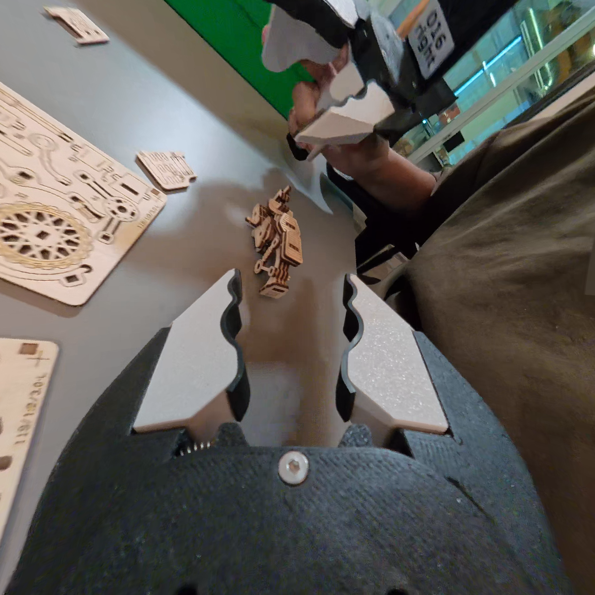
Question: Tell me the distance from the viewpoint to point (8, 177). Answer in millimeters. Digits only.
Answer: 109

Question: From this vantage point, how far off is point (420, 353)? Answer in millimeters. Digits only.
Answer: 82

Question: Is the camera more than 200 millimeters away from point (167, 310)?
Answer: No.

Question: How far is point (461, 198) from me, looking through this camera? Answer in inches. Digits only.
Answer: 13.1

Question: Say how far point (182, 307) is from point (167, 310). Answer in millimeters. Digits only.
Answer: 9

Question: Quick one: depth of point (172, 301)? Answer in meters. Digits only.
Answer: 0.139

